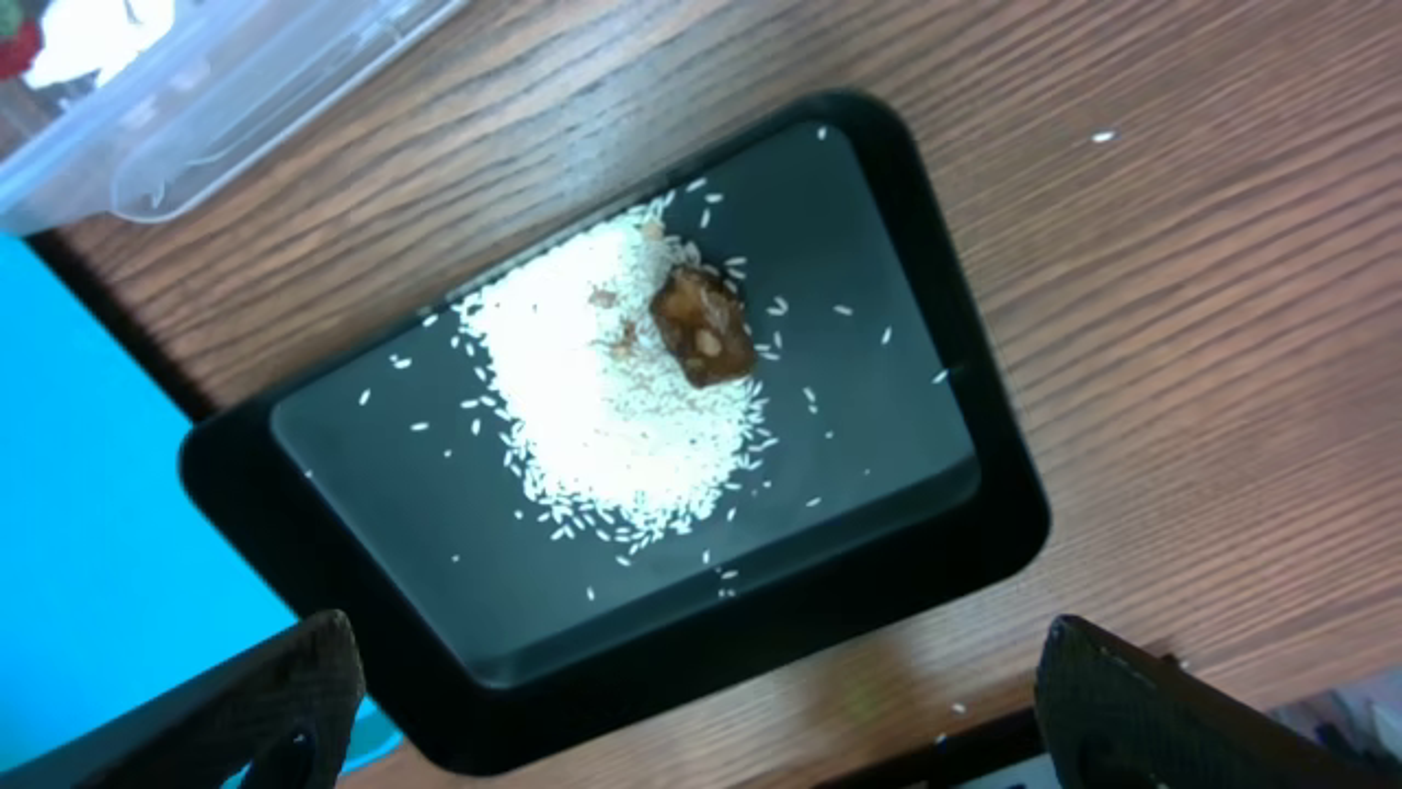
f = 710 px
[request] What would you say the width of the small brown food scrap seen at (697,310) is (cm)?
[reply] 2.8 centimetres
